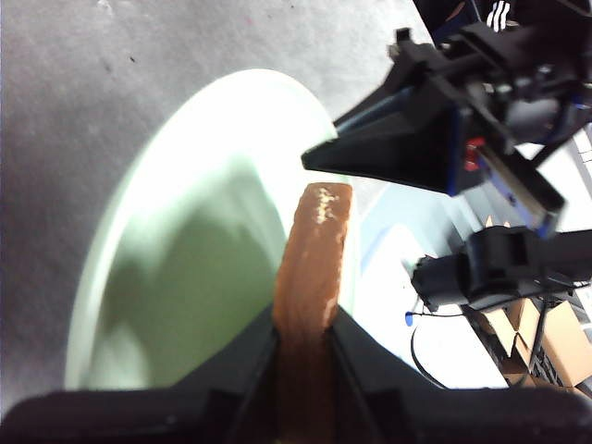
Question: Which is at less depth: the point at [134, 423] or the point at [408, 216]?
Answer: Between the point at [134, 423] and the point at [408, 216], the one closer to the camera is the point at [134, 423].

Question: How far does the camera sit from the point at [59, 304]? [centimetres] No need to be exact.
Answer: The distance from the camera to the point at [59, 304] is 26 cm.

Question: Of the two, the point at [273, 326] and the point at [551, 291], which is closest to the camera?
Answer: Checking the point at [273, 326] against the point at [551, 291], the one with less depth is the point at [273, 326].

